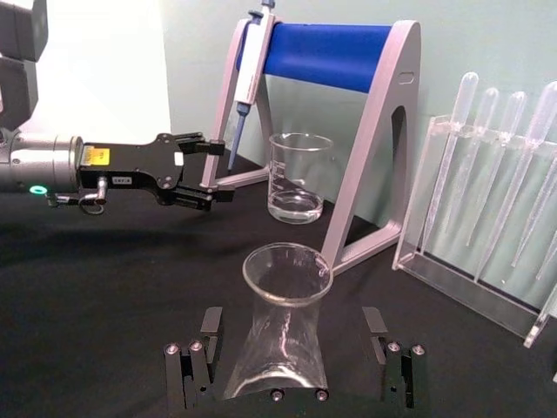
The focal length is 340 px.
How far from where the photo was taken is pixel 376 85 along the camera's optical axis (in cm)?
34.5

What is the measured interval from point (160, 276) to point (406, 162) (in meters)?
0.321

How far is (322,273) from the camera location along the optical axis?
0.592 feet

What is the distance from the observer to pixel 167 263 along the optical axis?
40.7cm

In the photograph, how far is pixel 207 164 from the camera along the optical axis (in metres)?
0.583

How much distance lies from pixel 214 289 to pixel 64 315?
14.4 centimetres

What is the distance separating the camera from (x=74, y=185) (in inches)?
12.60

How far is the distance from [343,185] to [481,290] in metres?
0.198

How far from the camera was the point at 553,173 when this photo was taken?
1.088 feet

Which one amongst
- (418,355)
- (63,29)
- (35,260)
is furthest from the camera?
(63,29)

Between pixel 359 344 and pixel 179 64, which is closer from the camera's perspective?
pixel 359 344

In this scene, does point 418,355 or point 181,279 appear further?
point 181,279

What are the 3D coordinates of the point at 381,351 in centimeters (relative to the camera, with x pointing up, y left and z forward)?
(-5.8, -4.3, 13.9)

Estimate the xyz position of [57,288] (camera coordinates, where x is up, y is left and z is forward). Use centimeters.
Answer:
(-8.4, 23.0, 35.7)

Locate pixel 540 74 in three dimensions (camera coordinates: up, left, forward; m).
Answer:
(0.130, -0.254, 0.327)

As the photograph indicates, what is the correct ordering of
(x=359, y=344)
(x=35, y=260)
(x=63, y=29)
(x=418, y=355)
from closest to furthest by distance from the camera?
(x=418, y=355), (x=359, y=344), (x=35, y=260), (x=63, y=29)

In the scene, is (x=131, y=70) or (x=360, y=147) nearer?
(x=360, y=147)

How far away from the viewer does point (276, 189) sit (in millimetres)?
501

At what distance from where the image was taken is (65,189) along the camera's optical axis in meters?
0.323

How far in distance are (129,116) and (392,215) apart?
0.844 metres

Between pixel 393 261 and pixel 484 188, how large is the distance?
0.433 ft

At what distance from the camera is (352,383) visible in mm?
281

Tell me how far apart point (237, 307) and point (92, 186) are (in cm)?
18.7
